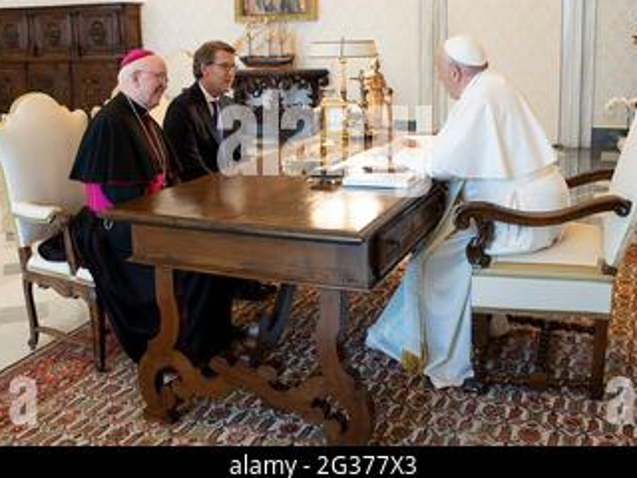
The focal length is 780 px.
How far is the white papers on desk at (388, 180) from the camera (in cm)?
291.0
